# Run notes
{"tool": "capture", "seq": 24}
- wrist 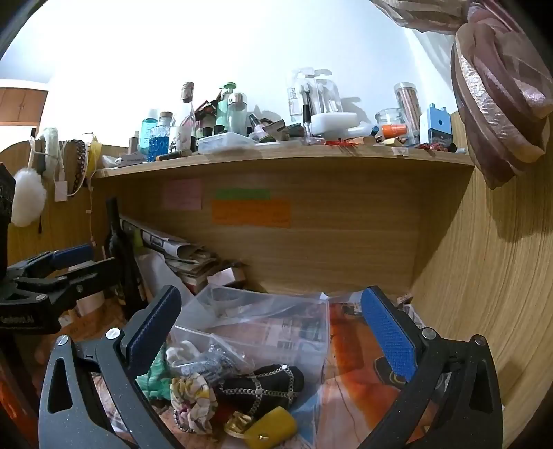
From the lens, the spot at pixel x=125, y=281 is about 392 millimetres away.
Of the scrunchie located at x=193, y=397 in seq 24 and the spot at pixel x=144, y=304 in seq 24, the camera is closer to the scrunchie located at x=193, y=397 in seq 24.
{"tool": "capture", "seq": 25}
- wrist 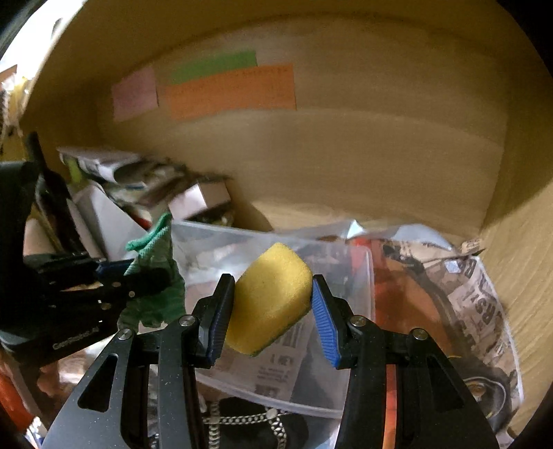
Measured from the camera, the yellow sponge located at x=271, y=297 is 105 millimetres away.
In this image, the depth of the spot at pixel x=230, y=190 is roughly 350 millimetres.
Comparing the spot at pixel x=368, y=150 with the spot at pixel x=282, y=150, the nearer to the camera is the spot at pixel x=368, y=150.
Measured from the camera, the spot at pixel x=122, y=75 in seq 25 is 262 millimetres away.
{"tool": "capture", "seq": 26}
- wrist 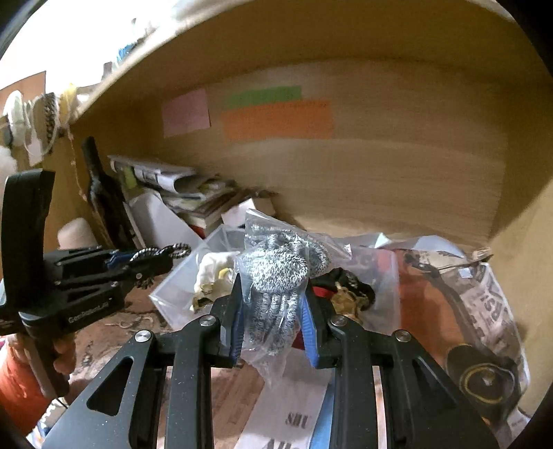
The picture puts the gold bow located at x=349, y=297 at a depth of 167 millimetres.
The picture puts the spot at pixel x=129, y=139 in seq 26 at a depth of 418 millimetres.
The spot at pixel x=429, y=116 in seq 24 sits 246 millimetres from the camera.
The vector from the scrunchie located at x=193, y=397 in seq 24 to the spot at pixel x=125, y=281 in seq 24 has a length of 340 millimetres.
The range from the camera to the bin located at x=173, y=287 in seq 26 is 237 millimetres.
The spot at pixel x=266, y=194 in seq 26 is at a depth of 395 millimetres.
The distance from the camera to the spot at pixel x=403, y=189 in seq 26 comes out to 291 millimetres.
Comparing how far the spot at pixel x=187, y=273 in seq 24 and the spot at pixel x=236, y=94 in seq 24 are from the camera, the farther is the spot at pixel x=187, y=273 in seq 24.
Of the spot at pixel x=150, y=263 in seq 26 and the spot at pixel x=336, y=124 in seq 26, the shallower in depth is the spot at pixel x=150, y=263 in seq 26.
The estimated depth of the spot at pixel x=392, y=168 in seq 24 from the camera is 341 millimetres.
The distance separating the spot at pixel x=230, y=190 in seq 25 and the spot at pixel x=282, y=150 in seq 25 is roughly 117 millimetres.
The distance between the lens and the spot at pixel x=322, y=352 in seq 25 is 189 millimetres.
